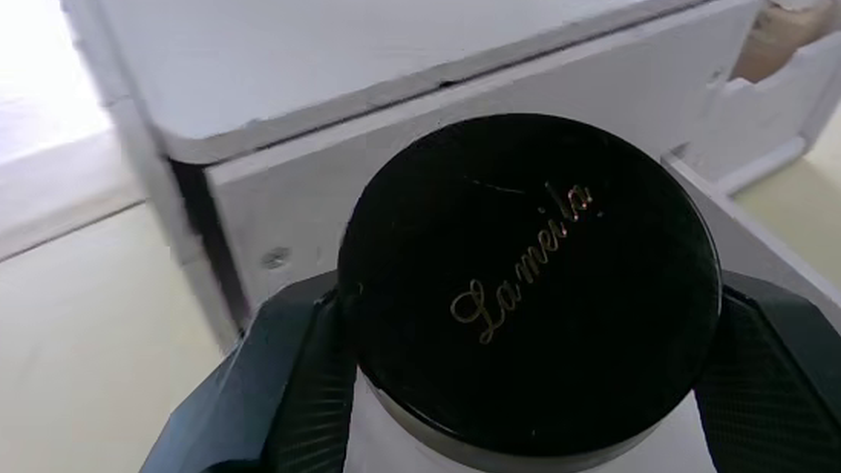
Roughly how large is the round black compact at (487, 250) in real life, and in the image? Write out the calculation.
True size ≈ 4.9 cm
Opposite edges: (395, 158), (658, 421)
Size in pixels = √((658 - 395)² + (421 - 158)²) = 372 px
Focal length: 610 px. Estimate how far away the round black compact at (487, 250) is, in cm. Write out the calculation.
Depth = focal length · true size / size in pixels = 610 · 4.9 / 372 = 8.0 cm
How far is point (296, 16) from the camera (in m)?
0.126
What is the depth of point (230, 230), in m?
0.111
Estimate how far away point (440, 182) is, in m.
0.085
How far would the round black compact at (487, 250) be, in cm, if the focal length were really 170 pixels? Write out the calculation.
Depth = focal length · true size / size in pixels = 170 · 4.9 / 372 = 2.2 cm
